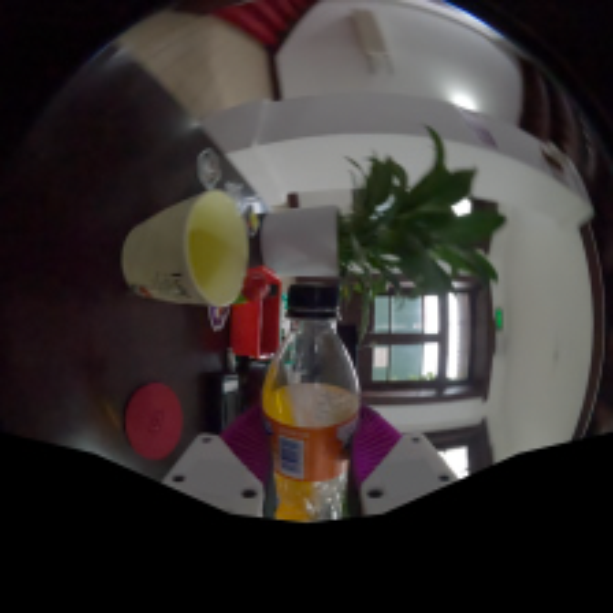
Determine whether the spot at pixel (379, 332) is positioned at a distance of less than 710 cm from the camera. yes
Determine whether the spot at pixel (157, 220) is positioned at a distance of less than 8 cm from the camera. no
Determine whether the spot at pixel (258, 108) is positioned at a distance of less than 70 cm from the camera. no
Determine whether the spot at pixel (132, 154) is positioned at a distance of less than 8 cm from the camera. no
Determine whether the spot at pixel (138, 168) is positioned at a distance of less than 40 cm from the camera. yes
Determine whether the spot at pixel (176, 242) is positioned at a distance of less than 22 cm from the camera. yes
